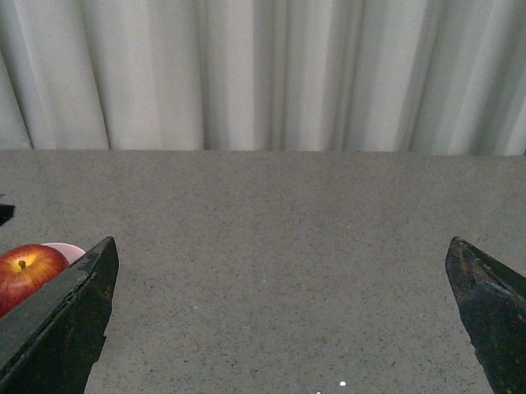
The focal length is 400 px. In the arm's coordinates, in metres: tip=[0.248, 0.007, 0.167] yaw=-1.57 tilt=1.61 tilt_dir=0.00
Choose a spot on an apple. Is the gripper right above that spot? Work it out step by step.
Apple: pixel (22, 275)
Going straight down, the gripper lands: below the image
Offset right in the image ≈ -0.214 m
Offset up in the image ≈ 0.193 m
Image right, in the arm's axes = (cos(yaw), sin(yaw)) = (cos(-1.57), sin(-1.57)) = (0.001, -1.000)
Image up, in the arm's axes = (-sin(yaw), cos(yaw)) = (1.000, 0.001)
Move = offset right × image right + offset up × image up = -0.214 × (0.001, -1.000) + 0.193 × (1.000, 0.001) = (0.193, 0.214) m
Target = tip + move = (0.248, 0.007) + (0.193, 0.214) = (0.441, 0.221) m
Distance to move = √(0.193² + 0.214²) = 0.288 m
Lined up (within 0.02 m)? 0.288 ≥ 0.02, so no
